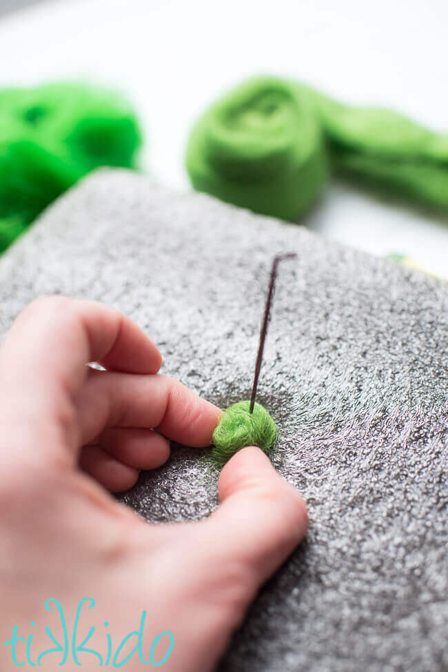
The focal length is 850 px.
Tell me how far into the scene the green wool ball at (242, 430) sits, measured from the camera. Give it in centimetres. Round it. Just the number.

26

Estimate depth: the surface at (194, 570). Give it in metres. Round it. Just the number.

0.21

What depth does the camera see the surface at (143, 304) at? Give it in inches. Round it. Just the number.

12

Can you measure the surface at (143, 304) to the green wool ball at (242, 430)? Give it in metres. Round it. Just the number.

0.07

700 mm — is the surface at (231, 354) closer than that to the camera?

Yes

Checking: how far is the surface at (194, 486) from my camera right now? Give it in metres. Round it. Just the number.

0.26

